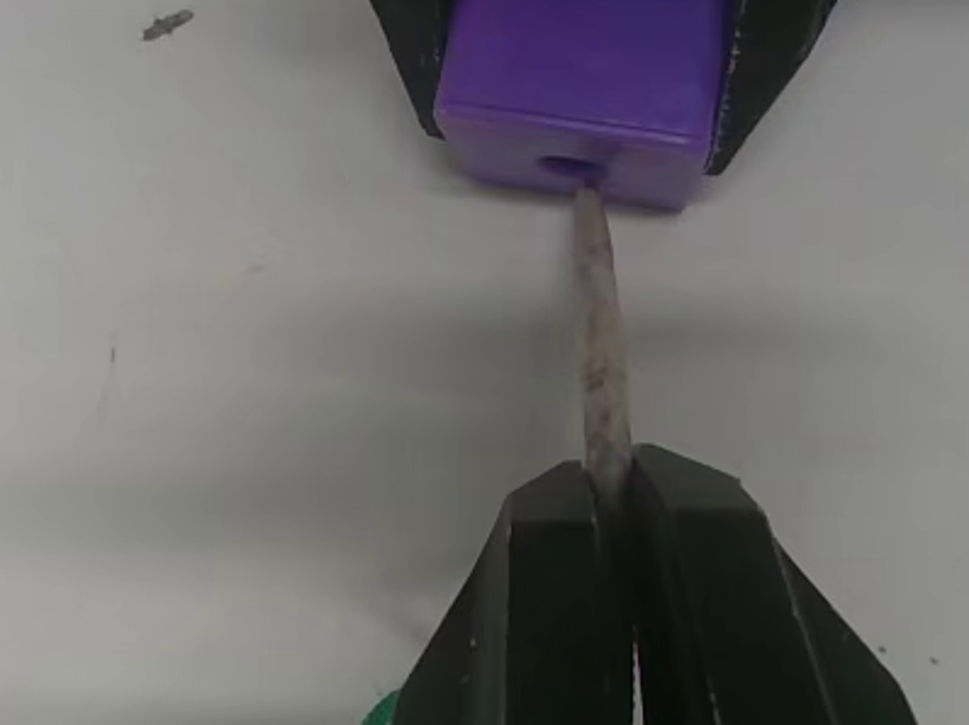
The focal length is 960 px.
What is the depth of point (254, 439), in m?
0.124
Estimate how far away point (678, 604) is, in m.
0.068
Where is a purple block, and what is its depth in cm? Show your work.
Position in the image: (587, 23)
Edge pixels: (457, 9), (724, 49)
Apparent size = √((724 − 457)² + (49 − 9)²) = 270 px
Real size ≈ 2.9 cm
Distance = focal length × real size / apparent size = 960 × 2.9 / 270 = 10.3 cm
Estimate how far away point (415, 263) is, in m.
0.124
